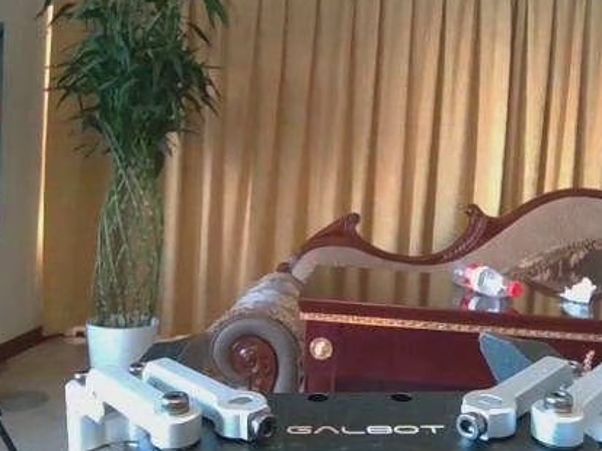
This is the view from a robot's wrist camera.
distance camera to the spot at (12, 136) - 3.0 meters
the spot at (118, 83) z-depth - 2.5 meters
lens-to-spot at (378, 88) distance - 3.2 meters
